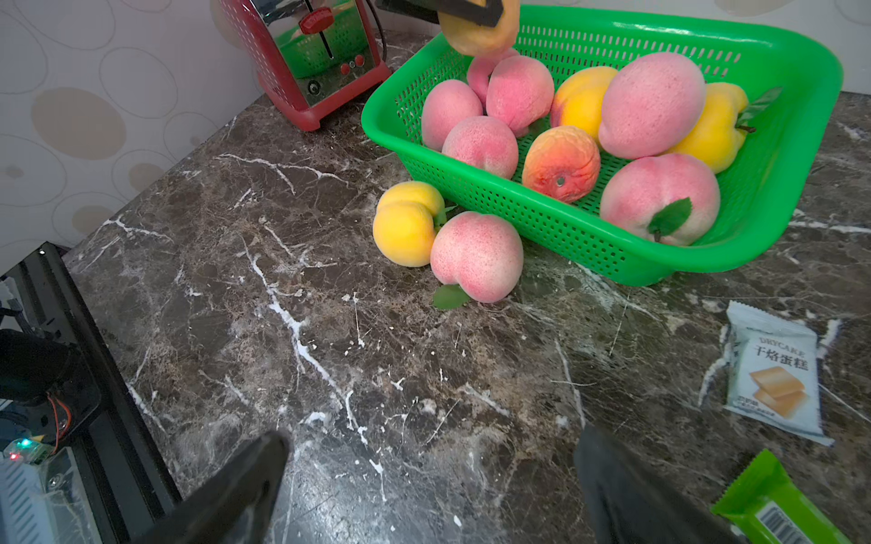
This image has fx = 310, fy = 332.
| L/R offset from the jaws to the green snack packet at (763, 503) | 20.0 cm right |
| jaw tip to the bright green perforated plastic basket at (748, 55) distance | 41.7 cm |
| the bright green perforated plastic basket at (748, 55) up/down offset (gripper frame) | 12.7 cm up |
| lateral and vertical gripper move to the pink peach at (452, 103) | 1.8 cm right / 9.1 cm up |
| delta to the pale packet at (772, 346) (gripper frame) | 24.8 cm right / 6.0 cm down / 11.6 cm forward |
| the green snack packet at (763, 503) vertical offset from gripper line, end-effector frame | 11.4 cm down |
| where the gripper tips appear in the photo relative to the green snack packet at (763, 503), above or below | above |
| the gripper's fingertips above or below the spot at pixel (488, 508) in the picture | above |
